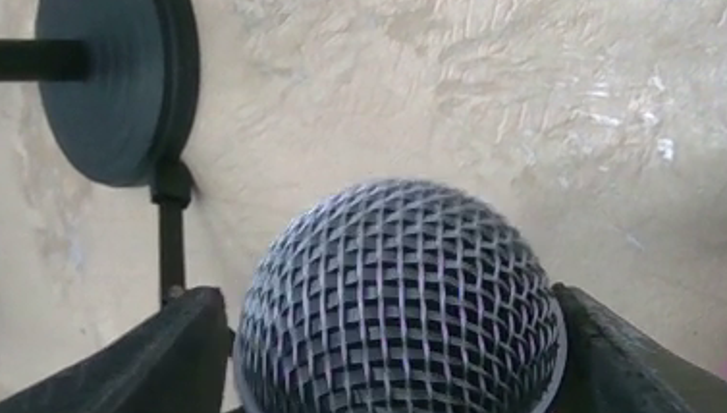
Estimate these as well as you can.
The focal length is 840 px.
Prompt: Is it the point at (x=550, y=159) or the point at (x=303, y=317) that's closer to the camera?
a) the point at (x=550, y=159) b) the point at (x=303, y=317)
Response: b

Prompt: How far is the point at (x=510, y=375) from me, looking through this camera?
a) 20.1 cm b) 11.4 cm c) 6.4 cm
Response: b

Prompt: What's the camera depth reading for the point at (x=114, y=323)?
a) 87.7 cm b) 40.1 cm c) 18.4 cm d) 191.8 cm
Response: b

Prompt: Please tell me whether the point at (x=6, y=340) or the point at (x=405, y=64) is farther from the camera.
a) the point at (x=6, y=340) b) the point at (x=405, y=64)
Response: a

